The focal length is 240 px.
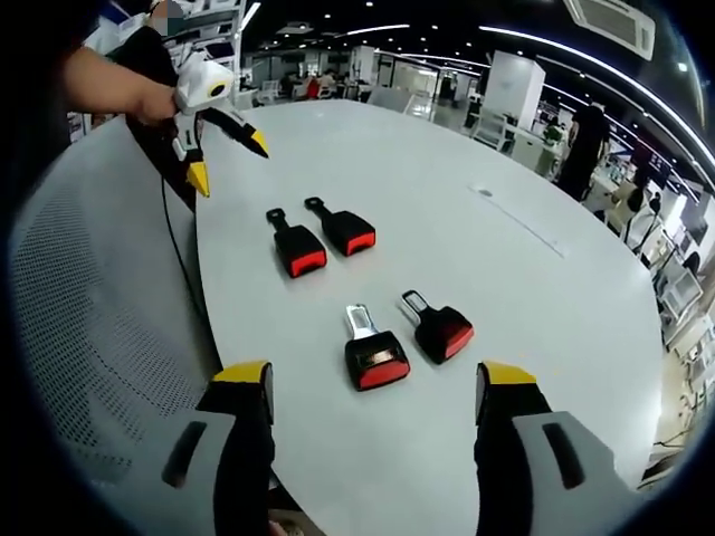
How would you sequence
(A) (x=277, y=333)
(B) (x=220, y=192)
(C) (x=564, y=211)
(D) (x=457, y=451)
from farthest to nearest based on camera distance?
(C) (x=564, y=211)
(B) (x=220, y=192)
(A) (x=277, y=333)
(D) (x=457, y=451)

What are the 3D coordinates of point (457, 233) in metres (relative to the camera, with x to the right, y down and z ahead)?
(0.164, -0.058, 0.397)

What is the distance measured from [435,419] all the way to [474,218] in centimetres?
39.7

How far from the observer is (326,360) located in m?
0.214

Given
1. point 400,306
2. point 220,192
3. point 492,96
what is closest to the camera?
point 400,306

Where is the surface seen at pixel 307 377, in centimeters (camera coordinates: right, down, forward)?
(-5.3, 10.4, 19.9)

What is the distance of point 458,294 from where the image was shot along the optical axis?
294mm

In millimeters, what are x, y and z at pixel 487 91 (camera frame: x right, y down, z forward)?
(2370, -3396, 3176)

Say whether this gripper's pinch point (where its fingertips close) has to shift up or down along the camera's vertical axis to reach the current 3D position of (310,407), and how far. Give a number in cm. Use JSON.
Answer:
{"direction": "down", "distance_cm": 6.2}

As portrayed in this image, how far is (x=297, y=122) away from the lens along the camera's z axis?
2.930ft

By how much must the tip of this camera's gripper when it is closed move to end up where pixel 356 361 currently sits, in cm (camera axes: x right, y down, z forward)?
(-1.1, 2.1, 7.0)

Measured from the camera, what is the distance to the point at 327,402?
0.184m

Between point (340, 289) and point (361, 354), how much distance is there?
0.098 metres

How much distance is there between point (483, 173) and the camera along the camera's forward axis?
2.244ft

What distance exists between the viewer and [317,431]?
0.163 metres

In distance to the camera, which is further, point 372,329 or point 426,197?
point 426,197

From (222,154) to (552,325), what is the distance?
93.0 cm

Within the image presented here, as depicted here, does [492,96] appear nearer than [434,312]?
No

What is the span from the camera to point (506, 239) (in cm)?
41.0

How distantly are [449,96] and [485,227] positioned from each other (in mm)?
5025

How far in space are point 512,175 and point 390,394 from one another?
91.9 centimetres

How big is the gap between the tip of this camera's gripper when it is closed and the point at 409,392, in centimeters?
10.1

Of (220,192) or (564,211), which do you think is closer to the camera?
(220,192)

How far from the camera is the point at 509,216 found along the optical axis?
49.2cm

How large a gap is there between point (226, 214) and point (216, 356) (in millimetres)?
264

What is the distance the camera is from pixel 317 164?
0.549m

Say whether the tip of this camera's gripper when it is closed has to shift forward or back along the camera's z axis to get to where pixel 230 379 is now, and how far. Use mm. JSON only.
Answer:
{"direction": "back", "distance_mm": 45}
